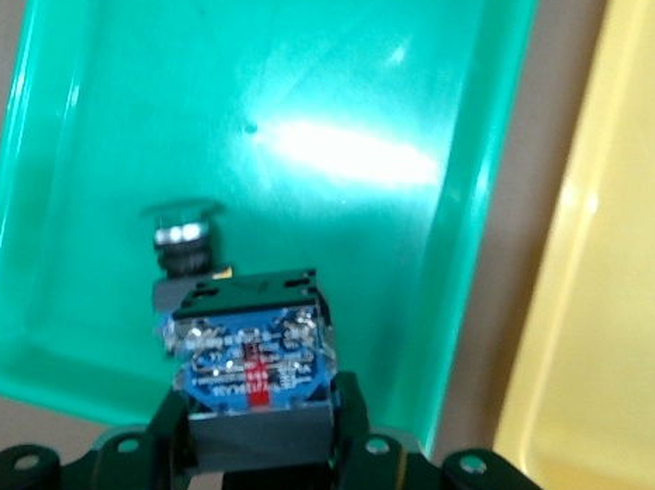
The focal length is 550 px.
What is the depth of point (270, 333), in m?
0.128
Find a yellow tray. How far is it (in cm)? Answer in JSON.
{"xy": [626, 414], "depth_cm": 27.6}
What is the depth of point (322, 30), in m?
0.288
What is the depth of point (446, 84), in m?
0.282
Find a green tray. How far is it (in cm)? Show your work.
Pixel: (284, 44)
Endpoints: (13, 84), (493, 176)
Size in pixels = √((493 − 13)² + (176 − 84)²) = 489 px
Actual size ≈ 24.7 cm
Depth = focal length × actual size ÷ size in pixels = 550 × 24.7 ÷ 489 = 27.8 cm
